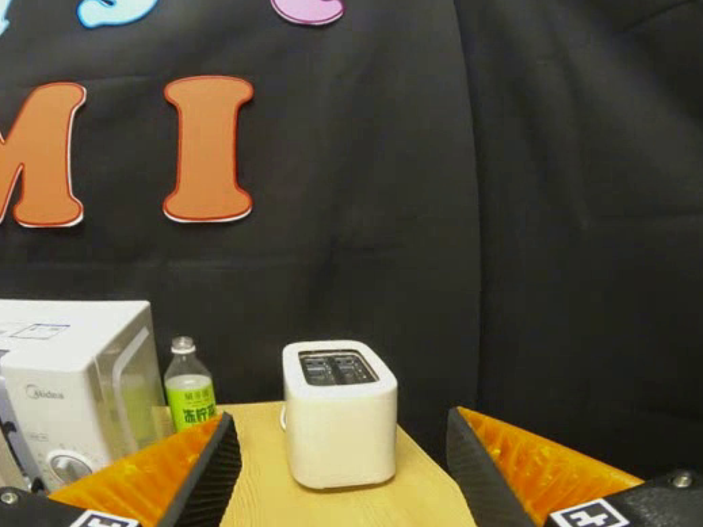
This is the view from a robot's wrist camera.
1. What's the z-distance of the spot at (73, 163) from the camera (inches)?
26.8 in
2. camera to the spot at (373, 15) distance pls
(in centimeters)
83.6 cm
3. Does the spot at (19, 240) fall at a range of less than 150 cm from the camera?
yes
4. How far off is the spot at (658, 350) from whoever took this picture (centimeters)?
55.0 cm
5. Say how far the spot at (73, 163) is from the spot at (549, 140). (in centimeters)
92.4 cm
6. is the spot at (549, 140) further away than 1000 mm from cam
no
